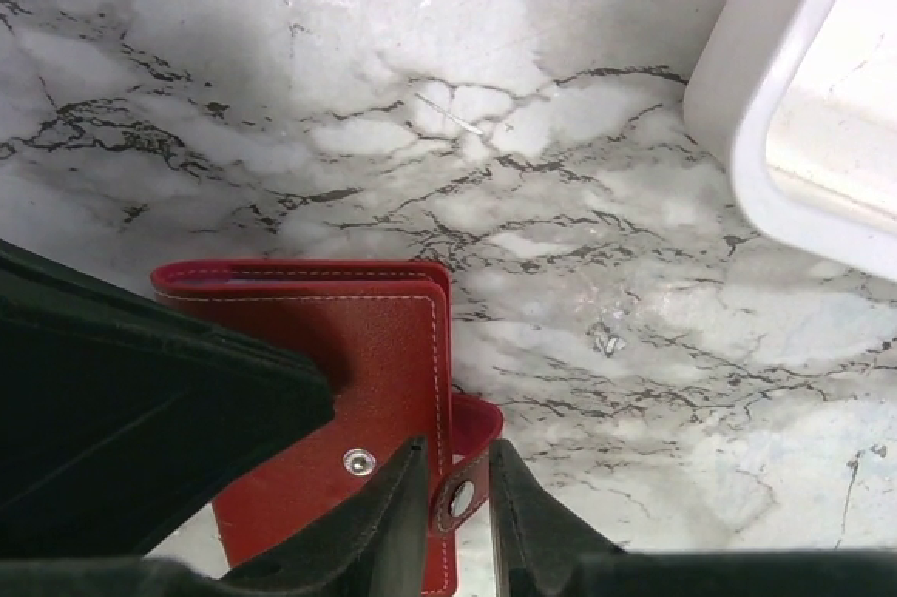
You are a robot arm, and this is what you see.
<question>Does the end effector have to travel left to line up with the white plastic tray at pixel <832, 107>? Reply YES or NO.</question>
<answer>NO</answer>
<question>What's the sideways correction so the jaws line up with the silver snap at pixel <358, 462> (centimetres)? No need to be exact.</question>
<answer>From here, 3 centimetres left.</answer>
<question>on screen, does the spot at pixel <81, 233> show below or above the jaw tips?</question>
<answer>The spot at pixel <81, 233> appears above the jaw tips in the shot.</answer>
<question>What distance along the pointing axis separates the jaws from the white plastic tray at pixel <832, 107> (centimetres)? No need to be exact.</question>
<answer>Around 6 centimetres forward.</answer>
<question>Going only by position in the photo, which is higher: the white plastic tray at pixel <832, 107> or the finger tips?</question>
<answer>The white plastic tray at pixel <832, 107> is higher in the photo.</answer>
